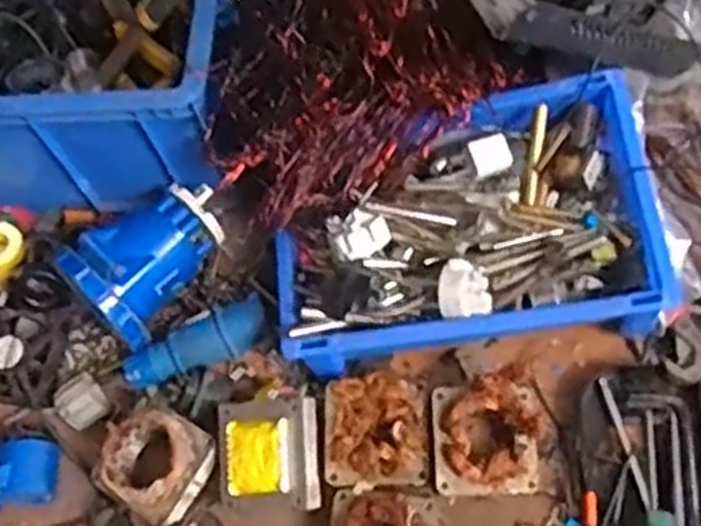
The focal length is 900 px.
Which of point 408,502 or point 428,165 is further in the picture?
point 428,165

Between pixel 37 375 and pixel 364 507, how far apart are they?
0.314m

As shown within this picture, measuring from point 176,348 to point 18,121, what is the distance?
222mm

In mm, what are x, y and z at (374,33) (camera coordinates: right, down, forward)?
(19, -176, 694)

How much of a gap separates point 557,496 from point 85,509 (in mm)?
391

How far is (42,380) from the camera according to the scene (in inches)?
31.35

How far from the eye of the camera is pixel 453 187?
75.8cm

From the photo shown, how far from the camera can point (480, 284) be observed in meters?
0.708

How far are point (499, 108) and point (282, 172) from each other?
0.637ft

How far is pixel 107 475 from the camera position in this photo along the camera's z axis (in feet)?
2.381

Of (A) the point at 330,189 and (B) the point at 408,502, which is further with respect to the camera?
(A) the point at 330,189

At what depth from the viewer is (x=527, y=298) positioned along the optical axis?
28.20 inches

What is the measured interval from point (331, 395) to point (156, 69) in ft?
1.178

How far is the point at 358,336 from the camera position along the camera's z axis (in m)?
0.710

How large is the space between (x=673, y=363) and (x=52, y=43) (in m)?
0.670

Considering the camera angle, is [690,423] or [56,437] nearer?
[690,423]

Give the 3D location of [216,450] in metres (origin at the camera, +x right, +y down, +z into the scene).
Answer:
(-0.108, 0.152, 0.738)

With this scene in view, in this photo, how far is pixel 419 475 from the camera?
70.1cm

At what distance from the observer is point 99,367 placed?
81.8 cm

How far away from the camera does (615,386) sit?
2.385 ft

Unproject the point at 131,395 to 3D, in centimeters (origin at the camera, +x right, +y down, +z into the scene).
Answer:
(-19.4, 11.7, 81.3)
